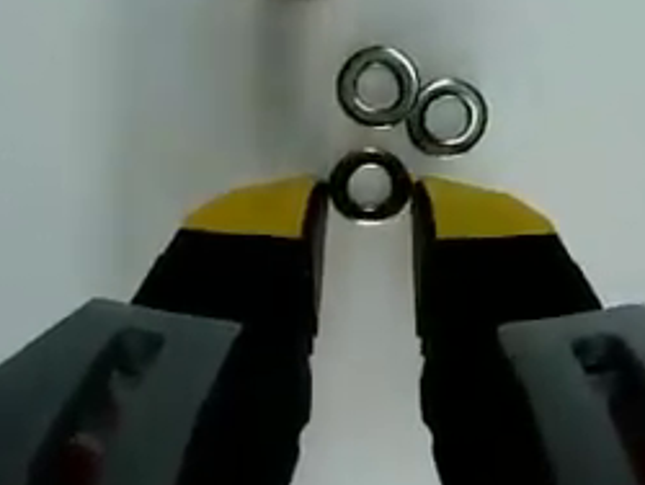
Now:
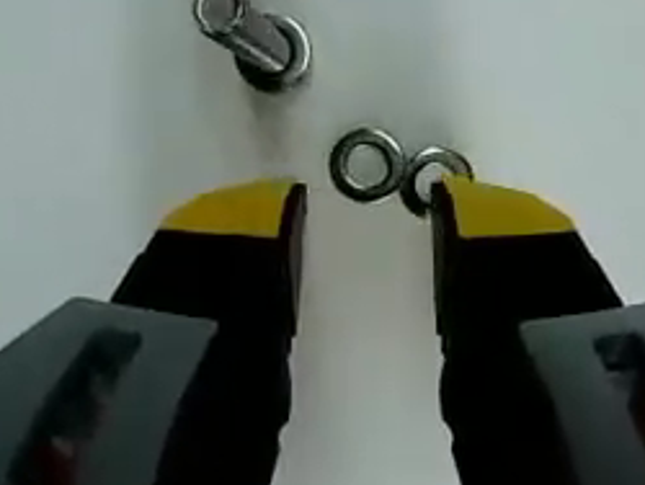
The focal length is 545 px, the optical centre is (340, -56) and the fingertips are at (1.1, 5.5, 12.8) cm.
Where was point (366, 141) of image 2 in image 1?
[381, 60]
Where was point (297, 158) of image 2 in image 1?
[308, 69]
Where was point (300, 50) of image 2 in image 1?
out of view
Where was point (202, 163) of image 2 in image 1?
[208, 68]
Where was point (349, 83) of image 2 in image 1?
out of view
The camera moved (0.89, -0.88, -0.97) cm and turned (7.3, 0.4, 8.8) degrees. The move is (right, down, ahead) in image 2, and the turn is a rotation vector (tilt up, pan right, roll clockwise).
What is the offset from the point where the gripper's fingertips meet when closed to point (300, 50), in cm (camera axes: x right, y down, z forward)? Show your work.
Same point in image 1: out of view, so can't triangulate
Depth ≈ 13.6 cm
Right of the camera = (x - centre x) × depth / focal length = (300 - 340) × 13.6 / 545 = -1.0 cm
Down from the camera = (y - centre y) × depth / focal length = (50 - (-56)) × 13.6 / 545 = 2.6 cm
From the fingertips = (right, down, depth) - fingertips = (-1.0, 2.6, 13.6) - (1.1, 5.5, 12.8) = (-2.1, -2.9, 0.8) cm
Would closing now pinch that exact spot? no
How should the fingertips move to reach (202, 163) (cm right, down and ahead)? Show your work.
Same point in image 1: (208, 68)
Lens distortion: too large to triangulate
Depth ≈ 13.4 cm
Right of the camera ≈ -3.7 cm
Down from the camera ≈ 5.9 cm
From the fingertips = (right, down, depth) - fingertips = (-3.7, 5.9, 13.4) - (1.1, 5.5, 12.8) = (-4.8, 0.4, 0.6) cm
Would closing now pinch that exact spot? maybe
